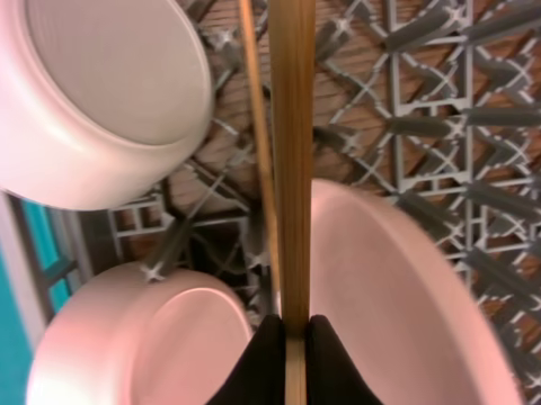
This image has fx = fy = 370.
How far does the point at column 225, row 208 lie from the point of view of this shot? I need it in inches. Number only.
10.4
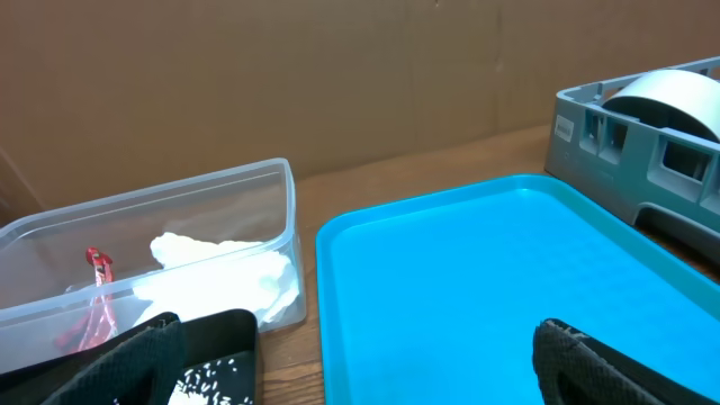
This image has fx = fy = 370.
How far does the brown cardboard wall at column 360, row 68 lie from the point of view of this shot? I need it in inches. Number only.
22.0
